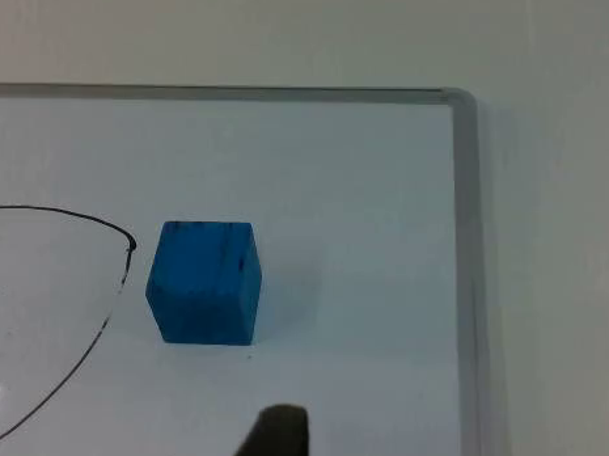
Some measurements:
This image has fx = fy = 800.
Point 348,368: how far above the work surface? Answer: 0.0 cm
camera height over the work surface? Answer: 37.7 cm
